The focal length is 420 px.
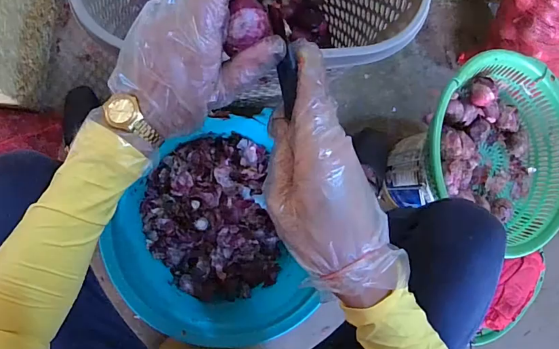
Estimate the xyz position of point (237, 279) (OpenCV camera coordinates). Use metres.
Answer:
(-0.075, 0.196, 0.759)

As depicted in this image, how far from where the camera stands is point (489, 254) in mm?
375

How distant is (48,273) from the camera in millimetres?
279

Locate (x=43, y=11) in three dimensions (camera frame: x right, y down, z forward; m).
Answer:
(-0.481, -0.319, 0.707)

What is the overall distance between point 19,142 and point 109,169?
517 millimetres

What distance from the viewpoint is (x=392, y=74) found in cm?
88.1

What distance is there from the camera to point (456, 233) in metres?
0.406

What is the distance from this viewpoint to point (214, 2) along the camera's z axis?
255mm

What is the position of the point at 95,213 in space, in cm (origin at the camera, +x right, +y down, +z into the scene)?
(-13.7, 3.3, 29.4)

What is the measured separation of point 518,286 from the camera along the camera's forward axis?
0.726 metres

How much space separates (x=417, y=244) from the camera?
0.441 metres

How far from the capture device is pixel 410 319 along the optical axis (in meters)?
0.292

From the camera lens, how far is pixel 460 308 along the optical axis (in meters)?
0.381
